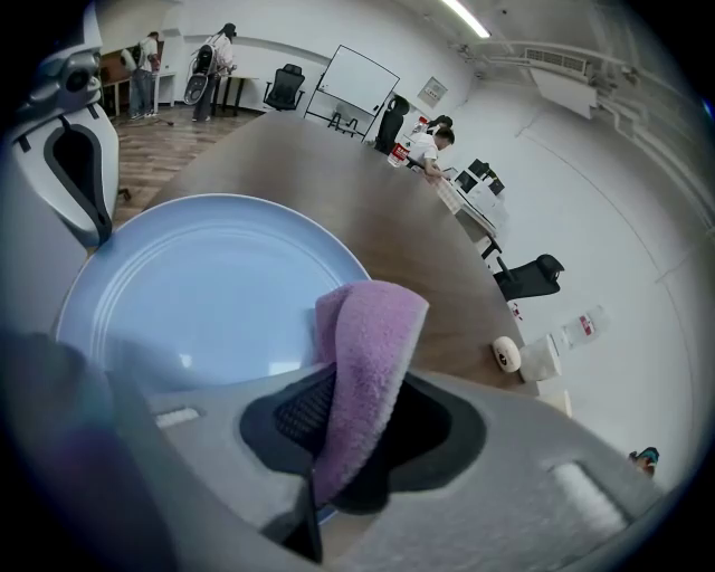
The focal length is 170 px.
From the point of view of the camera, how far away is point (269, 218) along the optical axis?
0.15 m

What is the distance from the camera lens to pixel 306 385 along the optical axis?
0.07m

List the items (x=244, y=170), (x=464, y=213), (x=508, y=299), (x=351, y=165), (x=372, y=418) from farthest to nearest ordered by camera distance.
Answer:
(x=464, y=213) > (x=508, y=299) > (x=351, y=165) > (x=244, y=170) > (x=372, y=418)

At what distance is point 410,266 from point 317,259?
160mm

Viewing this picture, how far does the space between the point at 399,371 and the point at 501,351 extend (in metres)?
0.31

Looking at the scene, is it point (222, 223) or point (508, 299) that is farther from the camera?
point (508, 299)

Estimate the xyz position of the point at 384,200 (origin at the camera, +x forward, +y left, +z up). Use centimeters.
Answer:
(36.0, -5.4, 18.1)

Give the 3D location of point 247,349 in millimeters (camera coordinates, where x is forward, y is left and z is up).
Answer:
(106, 83, -50)

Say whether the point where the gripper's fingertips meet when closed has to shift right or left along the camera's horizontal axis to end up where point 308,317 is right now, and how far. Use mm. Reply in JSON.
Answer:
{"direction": "left", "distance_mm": 37}

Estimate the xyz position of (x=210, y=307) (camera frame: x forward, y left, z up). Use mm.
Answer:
(104, 115, -21)

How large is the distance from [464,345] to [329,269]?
23.3 cm

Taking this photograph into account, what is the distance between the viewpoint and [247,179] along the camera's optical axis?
0.638ft

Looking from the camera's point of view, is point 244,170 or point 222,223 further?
point 244,170

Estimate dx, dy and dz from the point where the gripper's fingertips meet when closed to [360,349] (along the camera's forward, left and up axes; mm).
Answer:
(-19, -7, 16)

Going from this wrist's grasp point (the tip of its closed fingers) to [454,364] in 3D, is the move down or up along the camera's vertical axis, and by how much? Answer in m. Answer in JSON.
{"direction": "down", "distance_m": 0.062}

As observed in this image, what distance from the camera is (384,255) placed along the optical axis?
0.25 meters

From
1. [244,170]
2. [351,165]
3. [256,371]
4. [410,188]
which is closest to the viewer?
[256,371]

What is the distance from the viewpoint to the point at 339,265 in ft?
0.53

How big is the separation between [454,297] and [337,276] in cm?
23.2

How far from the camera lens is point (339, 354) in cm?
9.5

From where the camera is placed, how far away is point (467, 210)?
1641 mm

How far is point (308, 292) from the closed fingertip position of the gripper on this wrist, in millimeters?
72

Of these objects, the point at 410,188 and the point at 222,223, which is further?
the point at 410,188

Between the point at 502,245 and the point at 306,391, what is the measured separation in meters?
2.91

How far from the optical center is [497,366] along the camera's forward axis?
0.25 m

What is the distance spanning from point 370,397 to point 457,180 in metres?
2.33

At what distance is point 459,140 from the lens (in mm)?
2681
